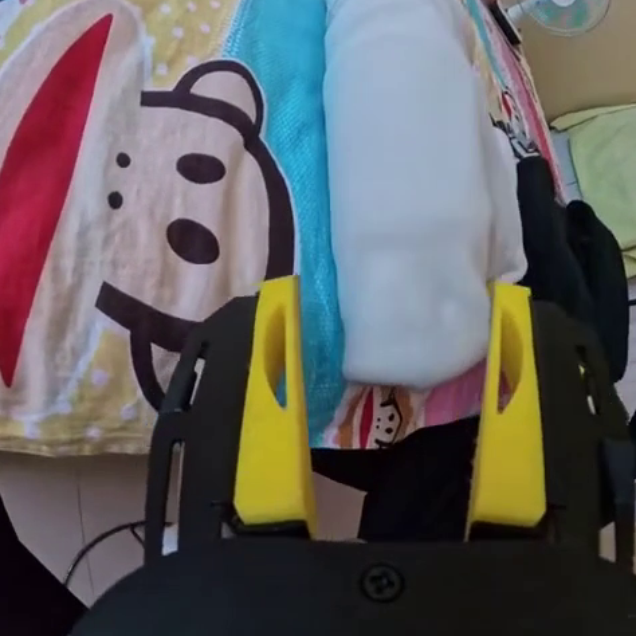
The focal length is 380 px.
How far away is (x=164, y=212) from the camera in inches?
6.59

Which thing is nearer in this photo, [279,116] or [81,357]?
[81,357]

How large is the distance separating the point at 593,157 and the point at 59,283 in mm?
2603

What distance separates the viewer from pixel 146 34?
0.170 m

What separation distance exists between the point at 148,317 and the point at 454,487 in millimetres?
434

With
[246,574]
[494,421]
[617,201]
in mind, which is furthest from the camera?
[617,201]

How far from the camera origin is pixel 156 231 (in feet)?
0.537

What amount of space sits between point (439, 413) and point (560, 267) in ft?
0.841

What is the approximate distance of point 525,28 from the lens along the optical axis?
1353 mm

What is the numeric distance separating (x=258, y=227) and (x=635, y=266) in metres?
2.477

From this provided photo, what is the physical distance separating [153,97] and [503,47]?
1.419 metres

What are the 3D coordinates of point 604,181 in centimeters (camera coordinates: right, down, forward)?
(168.2, -80.9, 172.5)

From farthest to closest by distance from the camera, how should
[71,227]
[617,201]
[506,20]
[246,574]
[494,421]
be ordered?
[617,201] → [506,20] → [71,227] → [494,421] → [246,574]

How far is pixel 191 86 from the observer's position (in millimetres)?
188

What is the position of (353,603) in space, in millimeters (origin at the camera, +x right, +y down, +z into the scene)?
(3, 41, 47)

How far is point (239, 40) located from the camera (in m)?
0.218

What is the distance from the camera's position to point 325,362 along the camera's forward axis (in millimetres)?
229

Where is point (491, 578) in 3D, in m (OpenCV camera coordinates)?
(0.024, 0.040, 0.045)

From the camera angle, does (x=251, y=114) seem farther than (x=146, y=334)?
Yes

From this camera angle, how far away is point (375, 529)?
0.449 m

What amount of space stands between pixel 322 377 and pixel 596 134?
102.44 inches

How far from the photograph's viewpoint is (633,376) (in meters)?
1.927

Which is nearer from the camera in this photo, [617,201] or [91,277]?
[91,277]
